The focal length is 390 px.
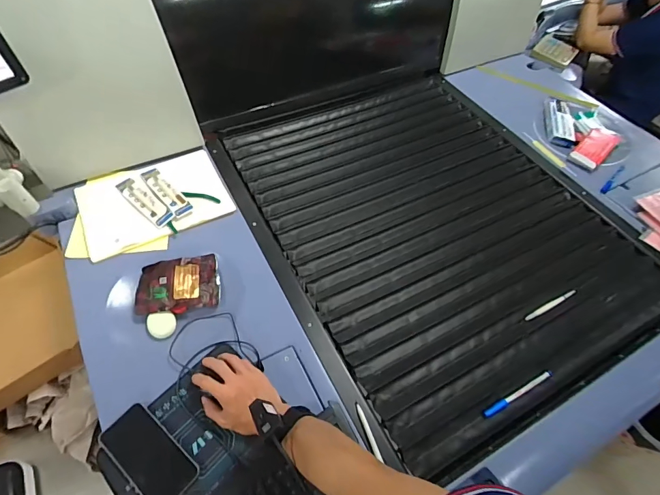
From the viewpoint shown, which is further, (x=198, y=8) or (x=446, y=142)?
(x=198, y=8)

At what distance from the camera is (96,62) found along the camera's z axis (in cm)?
81.4

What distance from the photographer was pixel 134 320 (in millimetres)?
742

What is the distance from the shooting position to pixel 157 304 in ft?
2.471

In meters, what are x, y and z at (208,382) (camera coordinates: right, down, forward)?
(-0.192, 0.212, 0.608)

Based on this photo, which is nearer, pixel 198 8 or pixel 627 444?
pixel 198 8

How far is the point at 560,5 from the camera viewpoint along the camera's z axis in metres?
1.859

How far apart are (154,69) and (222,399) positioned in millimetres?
720

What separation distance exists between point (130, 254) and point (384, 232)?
55.9 centimetres

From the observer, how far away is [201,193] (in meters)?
0.904

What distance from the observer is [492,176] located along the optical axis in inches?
40.28

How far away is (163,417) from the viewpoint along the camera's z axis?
0.627 metres

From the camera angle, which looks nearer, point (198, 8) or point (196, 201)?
point (196, 201)

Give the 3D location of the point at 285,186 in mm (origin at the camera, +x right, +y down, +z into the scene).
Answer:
(-112, -153, 966)

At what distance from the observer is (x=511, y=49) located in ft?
4.332

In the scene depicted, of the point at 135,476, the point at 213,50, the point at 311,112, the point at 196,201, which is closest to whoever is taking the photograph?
the point at 135,476

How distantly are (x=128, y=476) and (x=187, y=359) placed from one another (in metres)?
0.187

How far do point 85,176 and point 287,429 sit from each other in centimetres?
79.8

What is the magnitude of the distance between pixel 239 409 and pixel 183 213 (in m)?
0.476

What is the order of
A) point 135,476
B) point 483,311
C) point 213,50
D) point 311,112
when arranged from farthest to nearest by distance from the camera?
point 213,50, point 311,112, point 483,311, point 135,476

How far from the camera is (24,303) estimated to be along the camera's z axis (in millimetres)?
980

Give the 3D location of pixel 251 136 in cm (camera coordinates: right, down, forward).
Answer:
(-22.0, -31.3, 108.9)

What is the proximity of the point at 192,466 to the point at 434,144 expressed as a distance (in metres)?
0.920
